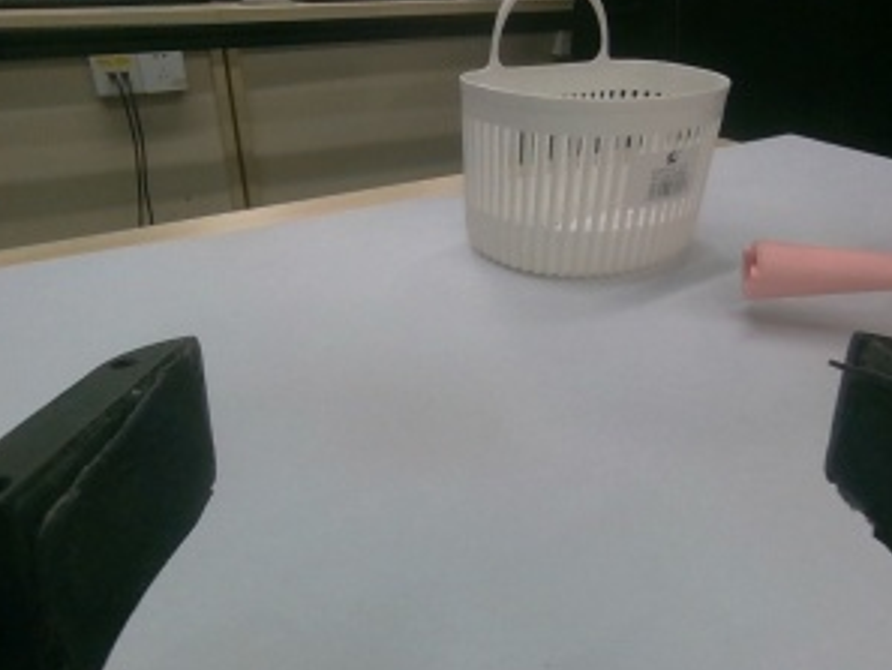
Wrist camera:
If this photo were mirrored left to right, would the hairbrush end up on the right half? no
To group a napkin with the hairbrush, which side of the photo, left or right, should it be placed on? right
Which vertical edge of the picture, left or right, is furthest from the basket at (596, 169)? left
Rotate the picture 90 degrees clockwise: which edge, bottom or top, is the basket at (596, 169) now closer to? bottom
